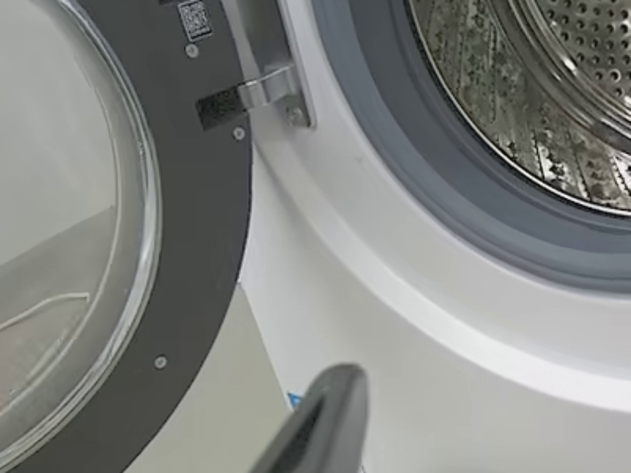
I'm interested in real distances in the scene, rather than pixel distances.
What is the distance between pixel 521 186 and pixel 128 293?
265 millimetres

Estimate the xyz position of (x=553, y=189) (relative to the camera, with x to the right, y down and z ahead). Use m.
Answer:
(0.162, -0.036, 0.528)

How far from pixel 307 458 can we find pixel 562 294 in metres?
0.42

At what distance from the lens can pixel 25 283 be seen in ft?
1.79

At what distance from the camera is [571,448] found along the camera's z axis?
0.52 metres

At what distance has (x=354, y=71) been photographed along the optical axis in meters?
0.51

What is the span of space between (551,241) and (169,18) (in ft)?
0.84

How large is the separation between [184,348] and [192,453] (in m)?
0.43

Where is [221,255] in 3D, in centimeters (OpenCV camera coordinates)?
(-6.0, 1.3, 54.5)

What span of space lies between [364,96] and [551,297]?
6.92 inches

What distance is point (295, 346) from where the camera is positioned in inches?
26.69

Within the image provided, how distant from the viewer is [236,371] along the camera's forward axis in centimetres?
105.3

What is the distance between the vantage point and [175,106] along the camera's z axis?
0.51 metres

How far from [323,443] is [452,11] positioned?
2.348ft

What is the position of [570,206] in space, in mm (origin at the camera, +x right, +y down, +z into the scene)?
(168, -23, 507)

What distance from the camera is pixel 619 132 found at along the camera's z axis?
781 mm

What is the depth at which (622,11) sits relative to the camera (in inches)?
29.43

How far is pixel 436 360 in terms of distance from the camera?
22.35 inches
